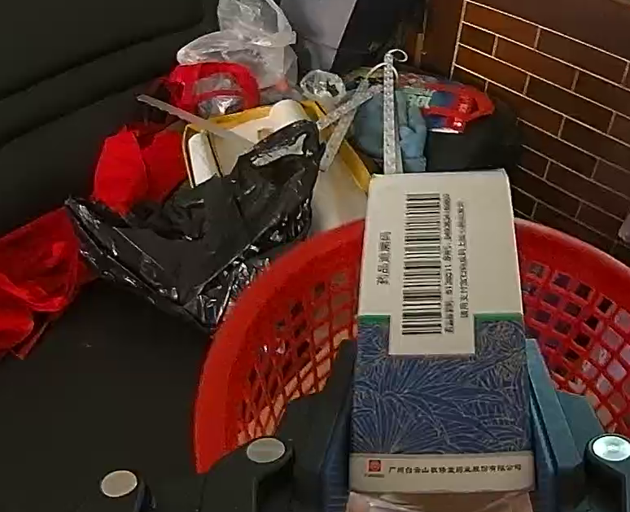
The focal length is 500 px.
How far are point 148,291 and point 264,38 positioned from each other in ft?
1.489

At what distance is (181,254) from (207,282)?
0.049m

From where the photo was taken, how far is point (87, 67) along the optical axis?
2.564ft

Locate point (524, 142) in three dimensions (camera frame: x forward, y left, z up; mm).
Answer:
(982, -442, 243)

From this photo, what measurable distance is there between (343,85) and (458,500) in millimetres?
885

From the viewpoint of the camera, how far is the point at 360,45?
965 mm

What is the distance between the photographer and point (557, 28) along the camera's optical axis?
0.806 meters

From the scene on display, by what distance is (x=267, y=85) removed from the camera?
0.832 metres

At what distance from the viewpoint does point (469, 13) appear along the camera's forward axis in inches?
37.60

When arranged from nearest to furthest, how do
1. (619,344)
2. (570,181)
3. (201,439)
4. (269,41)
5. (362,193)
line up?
(201,439), (619,344), (362,193), (269,41), (570,181)

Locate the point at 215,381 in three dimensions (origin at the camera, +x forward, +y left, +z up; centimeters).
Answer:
(15.5, 3.3, -3.9)

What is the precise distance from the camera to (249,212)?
581mm

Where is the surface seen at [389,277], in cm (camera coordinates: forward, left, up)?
(10.6, -1.6, -0.5)

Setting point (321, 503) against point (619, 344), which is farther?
point (619, 344)

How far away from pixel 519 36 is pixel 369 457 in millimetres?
1010

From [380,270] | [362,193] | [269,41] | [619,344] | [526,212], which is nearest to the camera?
[380,270]

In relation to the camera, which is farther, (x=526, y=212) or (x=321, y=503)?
(x=526, y=212)

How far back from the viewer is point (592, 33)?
29.66 inches

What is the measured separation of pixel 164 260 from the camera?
592 millimetres

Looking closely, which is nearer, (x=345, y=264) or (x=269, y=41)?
(x=345, y=264)

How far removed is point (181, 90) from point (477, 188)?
80.8 centimetres

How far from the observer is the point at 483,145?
0.854 meters

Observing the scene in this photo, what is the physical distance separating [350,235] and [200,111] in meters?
0.670
